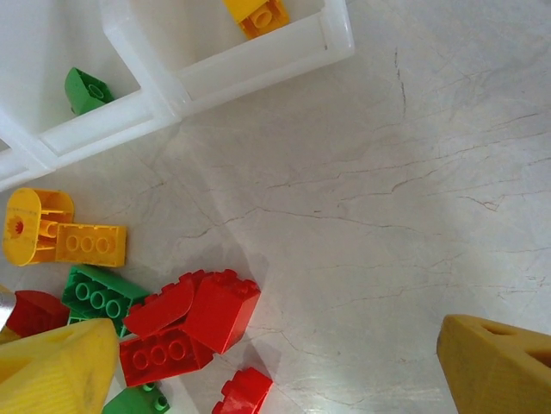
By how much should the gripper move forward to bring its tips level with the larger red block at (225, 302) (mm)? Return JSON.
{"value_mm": 95}
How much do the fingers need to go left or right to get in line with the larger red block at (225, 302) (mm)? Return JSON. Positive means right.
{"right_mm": -31}
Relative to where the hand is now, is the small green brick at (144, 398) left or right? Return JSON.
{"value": "left"}
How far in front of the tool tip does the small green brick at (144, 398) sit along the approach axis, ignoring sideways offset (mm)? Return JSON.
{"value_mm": 90}
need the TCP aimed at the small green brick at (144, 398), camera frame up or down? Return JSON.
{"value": "down"}
